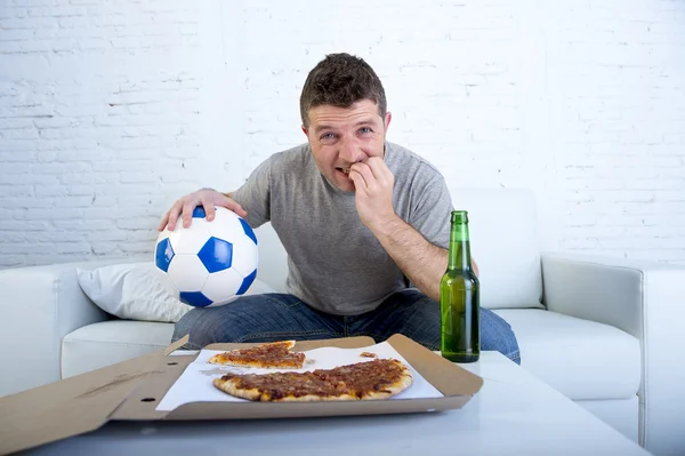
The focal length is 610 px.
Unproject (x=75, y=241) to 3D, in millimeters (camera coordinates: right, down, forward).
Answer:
(-1322, 68, 3012)

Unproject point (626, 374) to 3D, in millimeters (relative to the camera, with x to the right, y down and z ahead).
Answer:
(869, 447, 1859)

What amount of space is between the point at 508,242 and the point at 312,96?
1.19 metres

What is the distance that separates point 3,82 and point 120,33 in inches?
24.8

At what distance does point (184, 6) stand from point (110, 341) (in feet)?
5.66

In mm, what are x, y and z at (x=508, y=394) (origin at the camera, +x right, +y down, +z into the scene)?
(262, 263, 959)

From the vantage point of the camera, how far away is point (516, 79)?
9.75 ft

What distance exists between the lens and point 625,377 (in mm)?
1856

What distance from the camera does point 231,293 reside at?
5.32ft

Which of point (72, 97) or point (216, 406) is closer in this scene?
point (216, 406)

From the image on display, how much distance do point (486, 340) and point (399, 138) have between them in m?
1.65

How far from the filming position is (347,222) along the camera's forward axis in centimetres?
195

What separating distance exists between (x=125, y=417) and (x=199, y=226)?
83 cm

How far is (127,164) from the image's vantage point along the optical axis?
2.97m

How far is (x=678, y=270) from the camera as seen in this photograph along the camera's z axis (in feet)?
6.37

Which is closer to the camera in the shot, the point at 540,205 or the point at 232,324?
the point at 232,324

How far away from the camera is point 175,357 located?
116 centimetres

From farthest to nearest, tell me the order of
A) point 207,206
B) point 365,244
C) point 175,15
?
point 175,15
point 365,244
point 207,206

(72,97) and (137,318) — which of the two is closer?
(137,318)

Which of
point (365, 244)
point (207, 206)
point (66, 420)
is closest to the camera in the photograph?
point (66, 420)

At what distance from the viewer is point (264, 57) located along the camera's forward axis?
2941 mm

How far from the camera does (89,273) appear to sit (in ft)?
7.14

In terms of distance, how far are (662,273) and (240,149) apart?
1.91 meters
